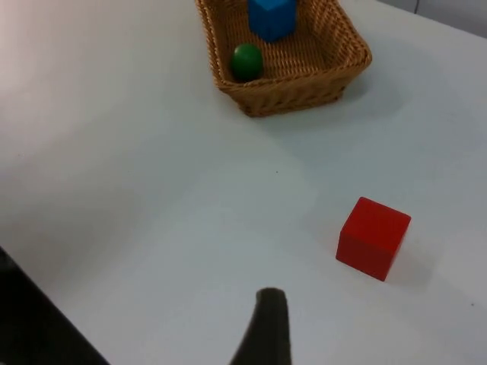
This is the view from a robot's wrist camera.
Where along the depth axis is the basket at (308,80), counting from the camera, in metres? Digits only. 0.54
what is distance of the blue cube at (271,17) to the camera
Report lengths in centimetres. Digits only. 64
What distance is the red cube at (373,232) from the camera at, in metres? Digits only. 0.41
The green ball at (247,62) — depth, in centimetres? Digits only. 60
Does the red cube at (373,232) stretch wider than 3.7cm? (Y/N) Y
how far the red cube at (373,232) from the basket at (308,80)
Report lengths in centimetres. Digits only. 21
